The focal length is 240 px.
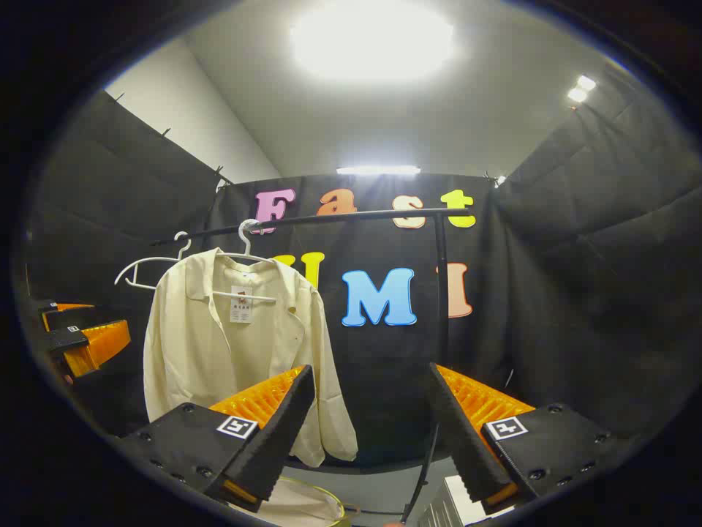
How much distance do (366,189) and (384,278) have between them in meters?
0.588

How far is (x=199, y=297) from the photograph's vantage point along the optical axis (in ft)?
1.315

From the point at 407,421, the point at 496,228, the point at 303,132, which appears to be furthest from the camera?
the point at 303,132

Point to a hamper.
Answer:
[302,501]

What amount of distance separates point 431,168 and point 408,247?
2011 mm

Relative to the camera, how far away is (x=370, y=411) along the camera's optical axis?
846mm

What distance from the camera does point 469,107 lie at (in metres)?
1.469

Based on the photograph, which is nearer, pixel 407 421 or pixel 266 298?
pixel 266 298

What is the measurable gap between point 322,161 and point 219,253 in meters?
2.580

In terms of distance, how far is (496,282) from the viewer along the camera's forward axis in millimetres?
941

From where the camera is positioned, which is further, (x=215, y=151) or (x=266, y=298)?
(x=215, y=151)

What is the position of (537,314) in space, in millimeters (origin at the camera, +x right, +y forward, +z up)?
(742, 695, -230)

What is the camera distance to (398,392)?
87.3 cm

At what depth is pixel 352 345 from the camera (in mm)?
976

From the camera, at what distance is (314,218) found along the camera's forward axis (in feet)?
1.505

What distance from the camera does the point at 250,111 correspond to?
1739 millimetres

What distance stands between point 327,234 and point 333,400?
0.896 meters

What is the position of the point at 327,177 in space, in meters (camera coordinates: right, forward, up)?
(-0.154, 1.334, 0.592)
